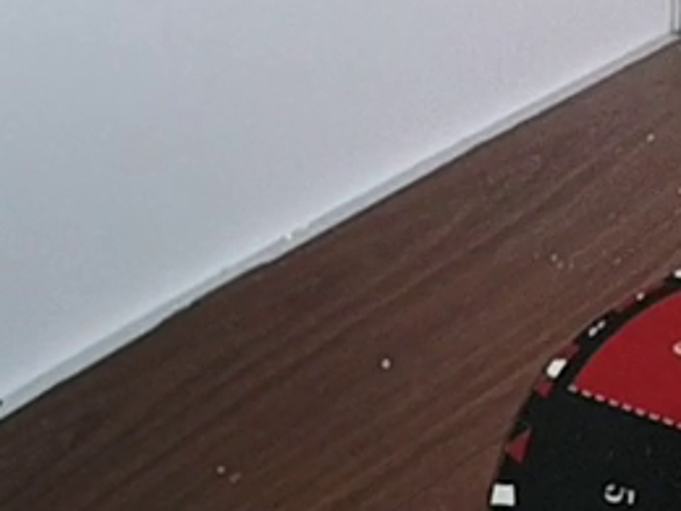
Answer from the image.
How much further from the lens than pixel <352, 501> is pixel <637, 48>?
46.9 centimeters.
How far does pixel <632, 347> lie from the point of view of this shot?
46.8 centimeters.
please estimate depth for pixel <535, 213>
60.1 centimeters.
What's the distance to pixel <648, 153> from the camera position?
66.4 centimeters.
